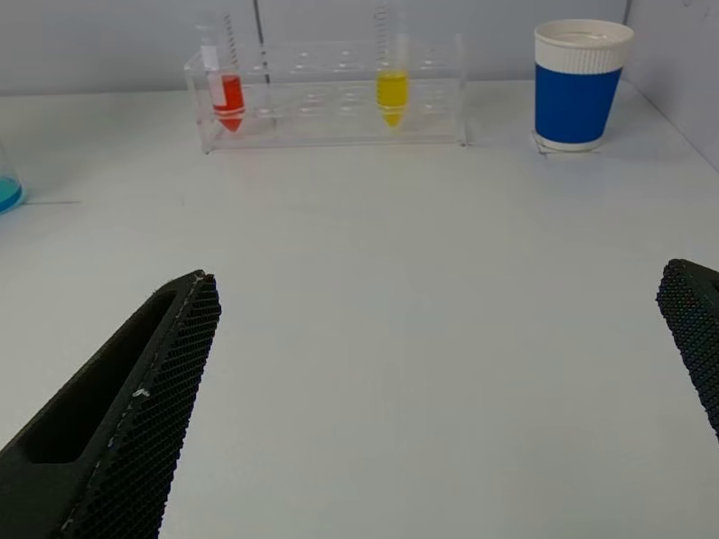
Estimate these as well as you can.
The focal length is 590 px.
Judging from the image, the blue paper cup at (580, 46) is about 0.108 m long.
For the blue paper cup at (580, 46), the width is 0.062 m.
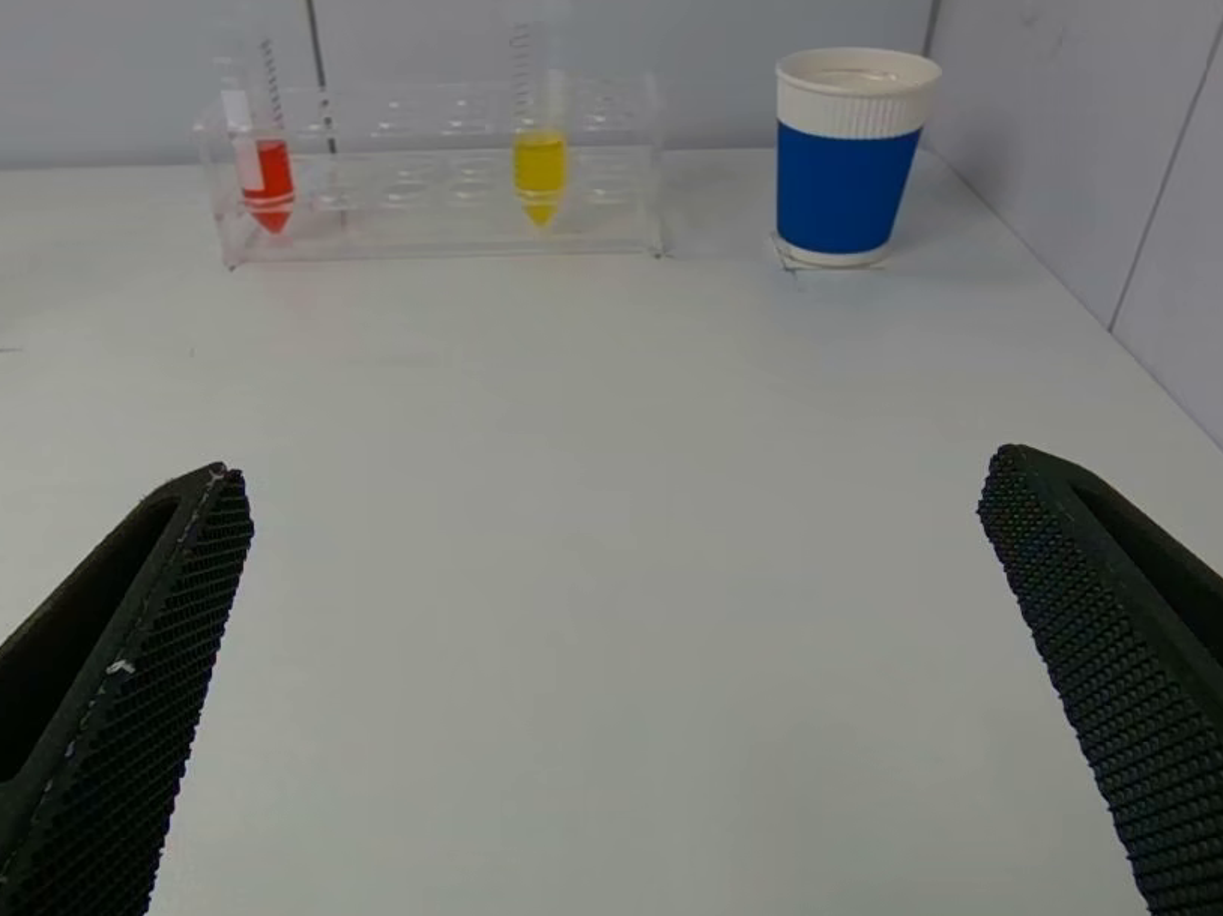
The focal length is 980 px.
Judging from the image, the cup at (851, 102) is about 0.108 m long.
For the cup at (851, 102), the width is 0.063 m.
